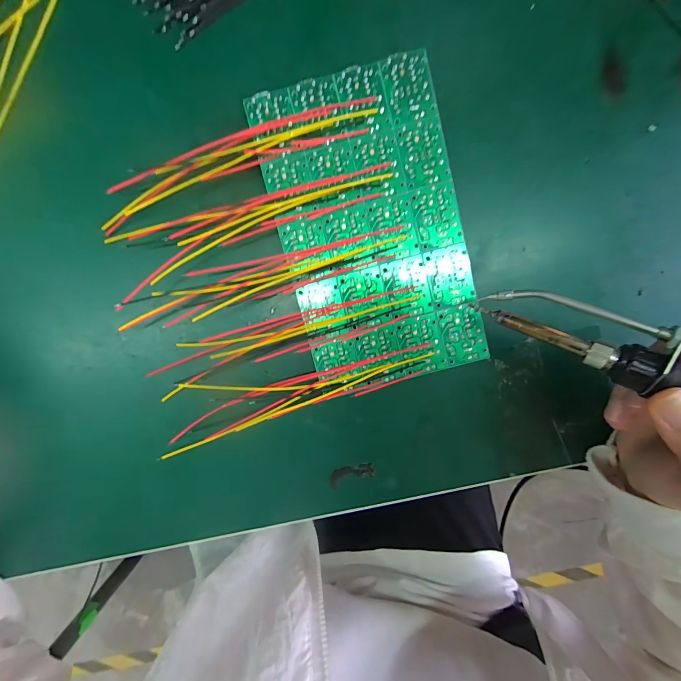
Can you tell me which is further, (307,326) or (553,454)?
(553,454)

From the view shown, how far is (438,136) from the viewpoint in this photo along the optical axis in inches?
7.26

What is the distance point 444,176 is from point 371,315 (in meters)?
0.088

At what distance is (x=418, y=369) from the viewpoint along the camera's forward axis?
19.9 centimetres

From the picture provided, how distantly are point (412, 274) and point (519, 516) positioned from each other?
1.167 m

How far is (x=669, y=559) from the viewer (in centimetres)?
19.3

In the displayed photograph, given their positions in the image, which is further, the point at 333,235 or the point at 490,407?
the point at 490,407

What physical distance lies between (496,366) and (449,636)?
0.249 metres

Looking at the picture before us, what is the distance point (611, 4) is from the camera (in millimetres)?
187

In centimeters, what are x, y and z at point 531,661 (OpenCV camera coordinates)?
(15.4, 25.7, 26.6)

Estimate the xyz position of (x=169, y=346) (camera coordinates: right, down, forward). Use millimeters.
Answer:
(-110, 4, 215)

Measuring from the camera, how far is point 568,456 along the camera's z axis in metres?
0.220

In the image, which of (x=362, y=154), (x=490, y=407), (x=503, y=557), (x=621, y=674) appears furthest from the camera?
(x=503, y=557)

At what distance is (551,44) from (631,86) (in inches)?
2.07

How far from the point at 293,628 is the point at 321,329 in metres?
0.183

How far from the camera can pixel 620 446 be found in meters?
0.204

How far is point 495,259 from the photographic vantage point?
205mm

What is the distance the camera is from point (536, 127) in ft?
0.646

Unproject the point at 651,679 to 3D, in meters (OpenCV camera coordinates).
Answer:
(0.219, 0.238, 0.232)

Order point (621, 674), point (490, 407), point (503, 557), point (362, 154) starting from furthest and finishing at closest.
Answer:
point (503, 557)
point (621, 674)
point (490, 407)
point (362, 154)

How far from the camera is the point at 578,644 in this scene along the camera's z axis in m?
0.299

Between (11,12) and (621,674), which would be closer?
(11,12)

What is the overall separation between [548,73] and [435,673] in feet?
1.354
